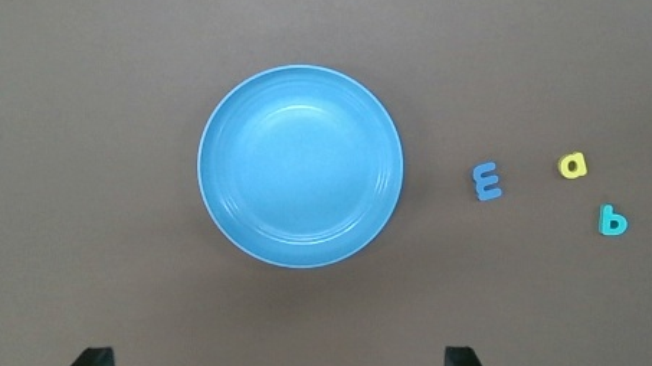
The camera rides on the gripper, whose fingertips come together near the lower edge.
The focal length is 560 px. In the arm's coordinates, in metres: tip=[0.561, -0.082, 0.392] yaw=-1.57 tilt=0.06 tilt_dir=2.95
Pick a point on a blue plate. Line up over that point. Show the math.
Blue plate: at (301, 146)
Spot straight below the gripper: (311, 153)
Offset right in the picture: about -0.010 m
Offset up in the picture: about 0.007 m
Picture right, in the arm's axes = (cos(yaw), sin(yaw)) = (cos(-1.57), sin(-1.57)) = (0.001, -1.000)
Picture up, in the arm's axes = (-sin(yaw), cos(yaw)) = (1.000, 0.001)
Move = offset right * picture right + offset up * picture up = -0.010 * (0.001, -1.000) + 0.007 * (1.000, 0.001) = (0.007, 0.010) m
New position = tip + move = (0.561, -0.082) + (0.007, 0.010) = (0.568, -0.072) m
Length of the move = sqrt(0.007^2 + 0.010^2) = 0.012 m
Lined up before the move (within 0.02 m)? 0.012 < 0.02, so yes
